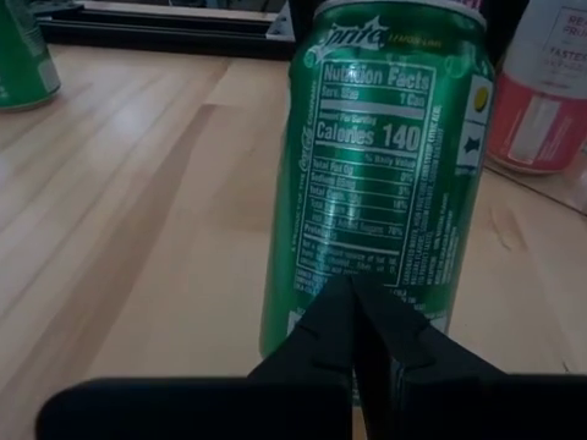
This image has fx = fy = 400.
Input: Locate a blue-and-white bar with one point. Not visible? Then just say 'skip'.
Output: skip
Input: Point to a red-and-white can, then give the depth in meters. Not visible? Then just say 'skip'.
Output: x=561, y=84, 0.221 metres
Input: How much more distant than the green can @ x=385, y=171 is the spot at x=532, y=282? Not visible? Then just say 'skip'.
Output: 0.095 metres
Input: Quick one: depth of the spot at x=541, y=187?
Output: 0.257 metres
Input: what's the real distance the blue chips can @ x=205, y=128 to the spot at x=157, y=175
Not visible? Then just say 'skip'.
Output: skip
